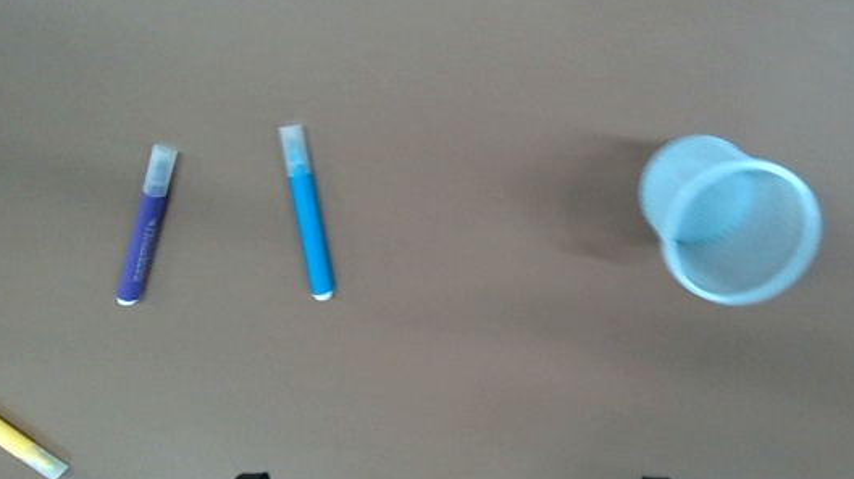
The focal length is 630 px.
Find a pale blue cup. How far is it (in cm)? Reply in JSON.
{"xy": [735, 218], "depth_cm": 45.5}
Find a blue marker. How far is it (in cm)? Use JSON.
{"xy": [294, 145], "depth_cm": 44.1}
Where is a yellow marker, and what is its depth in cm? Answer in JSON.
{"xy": [0, 431], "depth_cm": 52.6}
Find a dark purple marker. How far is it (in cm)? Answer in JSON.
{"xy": [162, 162], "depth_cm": 44.1}
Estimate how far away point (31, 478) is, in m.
0.554
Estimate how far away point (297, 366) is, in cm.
51.2
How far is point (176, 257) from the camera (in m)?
0.476
